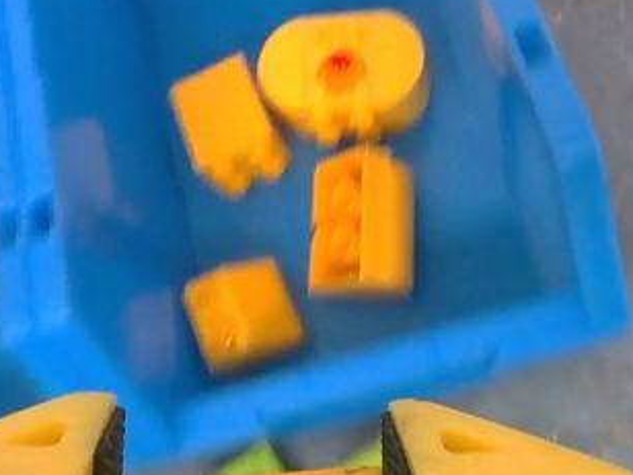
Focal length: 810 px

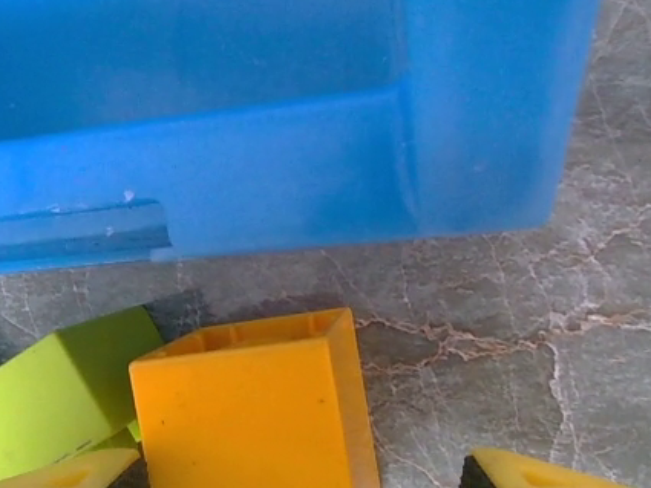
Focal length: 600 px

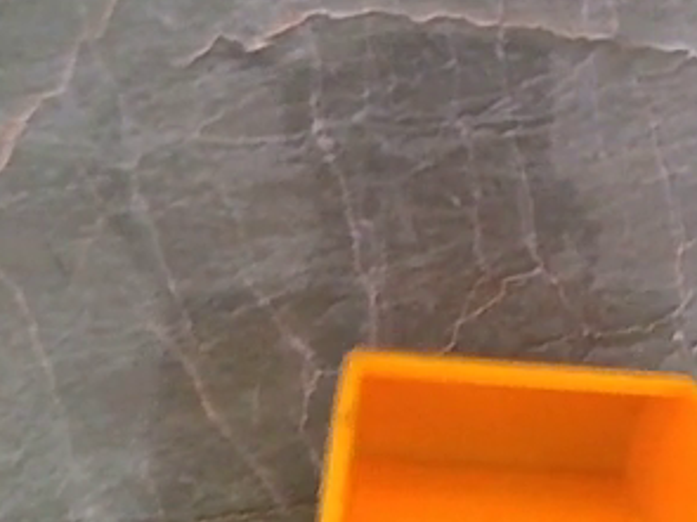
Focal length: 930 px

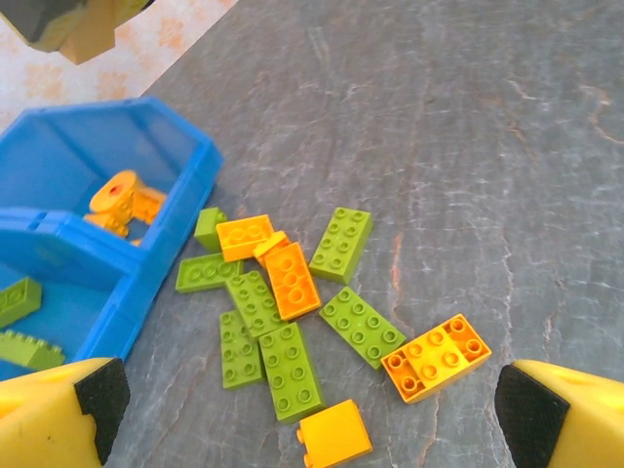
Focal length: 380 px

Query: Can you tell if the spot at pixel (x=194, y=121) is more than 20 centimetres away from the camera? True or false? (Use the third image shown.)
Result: False.
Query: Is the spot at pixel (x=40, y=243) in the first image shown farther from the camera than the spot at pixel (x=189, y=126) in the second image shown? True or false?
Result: True.
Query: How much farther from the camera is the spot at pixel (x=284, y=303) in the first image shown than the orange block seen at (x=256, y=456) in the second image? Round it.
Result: 21 centimetres.
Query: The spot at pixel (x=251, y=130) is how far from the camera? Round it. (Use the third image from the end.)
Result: ~6 centimetres.
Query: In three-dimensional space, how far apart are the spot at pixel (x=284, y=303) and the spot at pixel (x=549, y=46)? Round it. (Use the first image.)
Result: ~14 centimetres.
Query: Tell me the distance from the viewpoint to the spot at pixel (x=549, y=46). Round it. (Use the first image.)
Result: ~20 centimetres.
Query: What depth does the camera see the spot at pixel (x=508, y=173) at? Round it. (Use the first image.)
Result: ~30 centimetres.
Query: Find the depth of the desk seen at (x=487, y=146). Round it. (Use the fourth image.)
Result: ~36 centimetres.
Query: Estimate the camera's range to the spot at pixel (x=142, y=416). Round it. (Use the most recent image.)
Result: ~31 centimetres.
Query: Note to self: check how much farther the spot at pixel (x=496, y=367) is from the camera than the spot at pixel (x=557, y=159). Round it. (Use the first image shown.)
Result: ~5 centimetres.
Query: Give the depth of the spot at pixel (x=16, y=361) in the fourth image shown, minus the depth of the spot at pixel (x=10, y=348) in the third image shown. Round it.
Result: 23 centimetres.
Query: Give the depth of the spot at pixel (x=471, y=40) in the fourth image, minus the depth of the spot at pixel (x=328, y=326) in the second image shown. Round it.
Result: 35 centimetres.
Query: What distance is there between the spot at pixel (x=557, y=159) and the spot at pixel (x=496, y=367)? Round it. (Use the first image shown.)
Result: ~8 centimetres.
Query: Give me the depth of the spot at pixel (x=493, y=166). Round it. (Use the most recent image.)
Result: ~34 centimetres.
